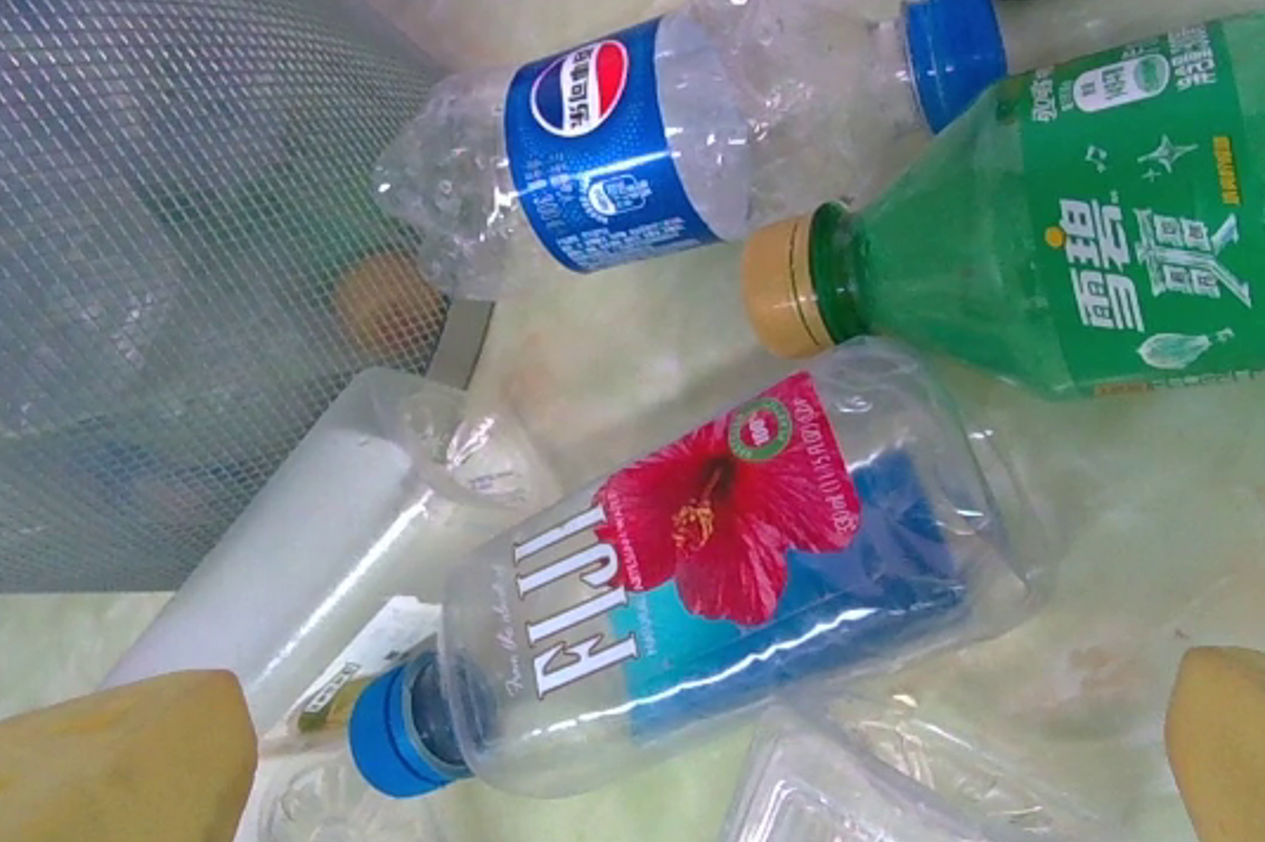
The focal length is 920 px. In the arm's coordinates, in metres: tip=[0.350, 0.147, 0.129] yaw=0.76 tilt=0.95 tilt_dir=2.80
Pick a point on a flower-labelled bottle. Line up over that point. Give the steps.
Flower-labelled bottle: pixel (828, 533)
Where the gripper would land: (1022, 702)
Offset right in the picture ≈ -0.016 m
Offset up in the picture ≈ 0.029 m
Picture right, in the arm's axes = (cos(yaw), sin(yaw)) = (cos(0.76), sin(0.76)) = (0.725, 0.689)
Picture up, in the arm's axes = (-sin(yaw), cos(yaw)) = (-0.689, 0.725)
Move = offset right × picture right + offset up × picture up = -0.016 × (0.725, 0.689) + 0.029 × (-0.689, 0.725) = (-0.032, 0.010) m
Goal = tip + move = (0.350, 0.147) + (-0.032, 0.010) = (0.318, 0.157) m
Distance to move = √((-0.032)² + 0.010²) = 0.034 m
Lined up before the move (within 0.02 m)? 0.034 ≥ 0.02, so no
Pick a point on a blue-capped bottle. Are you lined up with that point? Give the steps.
Blue-capped bottle: pixel (760, 102)
Where the gripper would land: (1022, 702)
Offset right in the picture ≈ -0.023 m
Offset up in the picture ≈ 0.121 m
Picture right, in the arm's axes = (cos(yaw), sin(yaw)) = (cos(0.76), sin(0.76)) = (0.725, 0.689)
Picture up, in the arm's axes = (-sin(yaw), cos(yaw)) = (-0.689, 0.725)
Move = offset right × picture right + offset up × picture up = -0.023 × (0.725, 0.689) + 0.121 × (-0.689, 0.725) = (-0.100, 0.072) m
Goal = tip + move = (0.350, 0.147) + (-0.100, 0.072) = (0.250, 0.219) m
Distance to move = √((-0.100)² + 0.072²) = 0.123 m
Lined up (within 0.02 m)? 0.123 ≥ 0.02, so no
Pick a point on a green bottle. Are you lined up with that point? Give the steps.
Green bottle: pixel (1195, 204)
Where the gripper would land: (1022, 702)
Offset right in the picture ≈ 0.052 m
Offset up in the picture ≈ 0.066 m
Picture right, in the arm's axes = (cos(yaw), sin(yaw)) = (cos(0.76), sin(0.76)) = (0.725, 0.689)
Picture up, in the arm's axes = (-sin(yaw), cos(yaw)) = (-0.689, 0.725)
Move = offset right × picture right + offset up × picture up = 0.052 × (0.725, 0.689) + 0.066 × (-0.689, 0.725) = (-0.008, 0.084) m
Goal = tip + move = (0.350, 0.147) + (-0.008, 0.084) = (0.342, 0.231) m
Distance to move = √((-0.008)² + 0.084²) = 0.084 m
Lined up (within 0.02 m)? 0.084 ≥ 0.02, so no
